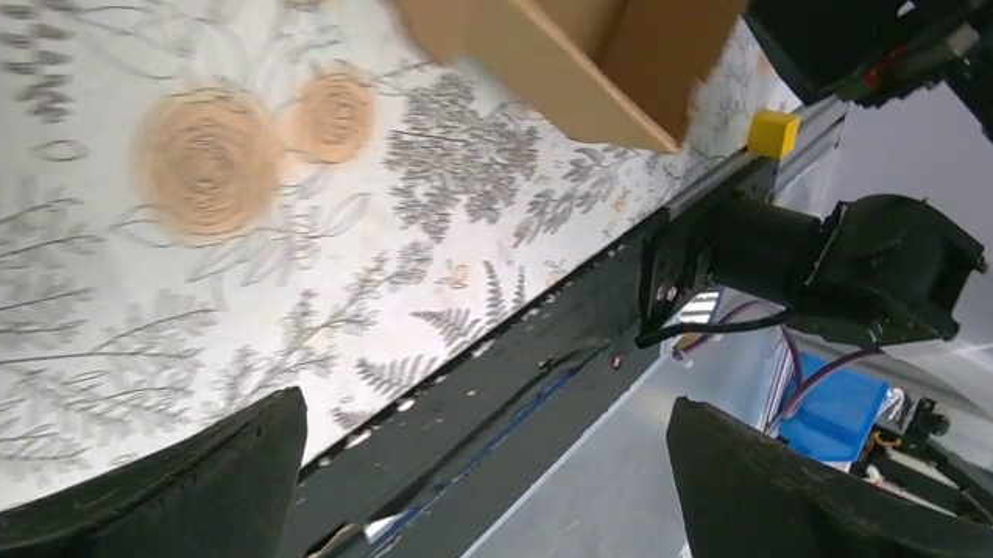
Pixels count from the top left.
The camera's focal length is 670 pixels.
1. To end up at the box @ (599,27), should the small yellow cube @ (773,133) be nudged left or right?
left
2. depth relative to the camera, the box @ (599,27) vs the small yellow cube @ (773,133): farther or closer?
closer
